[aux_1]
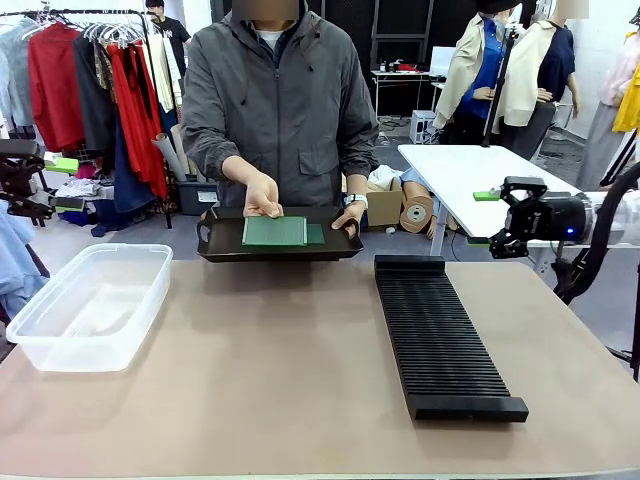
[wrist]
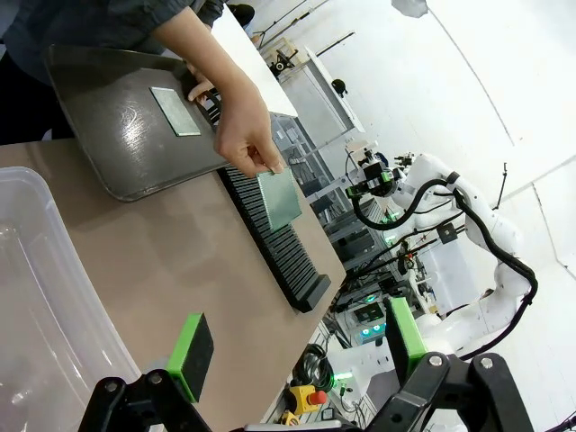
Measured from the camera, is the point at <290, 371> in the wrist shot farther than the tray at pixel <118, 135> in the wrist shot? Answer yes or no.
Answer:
yes
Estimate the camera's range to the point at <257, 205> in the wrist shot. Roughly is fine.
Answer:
838 millimeters
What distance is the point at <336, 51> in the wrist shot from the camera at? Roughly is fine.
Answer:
3894 millimeters
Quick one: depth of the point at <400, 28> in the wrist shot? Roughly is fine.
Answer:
3504 millimeters
